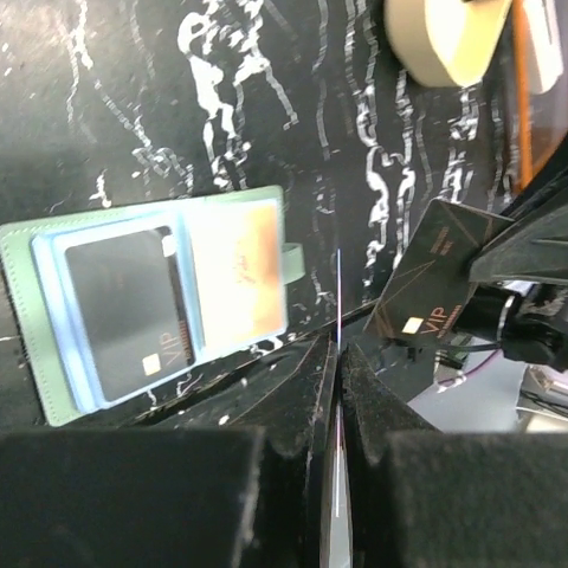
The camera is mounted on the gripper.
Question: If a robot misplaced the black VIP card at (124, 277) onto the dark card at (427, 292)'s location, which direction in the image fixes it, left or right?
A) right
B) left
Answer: B

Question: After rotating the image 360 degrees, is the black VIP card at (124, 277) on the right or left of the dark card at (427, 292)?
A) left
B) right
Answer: A

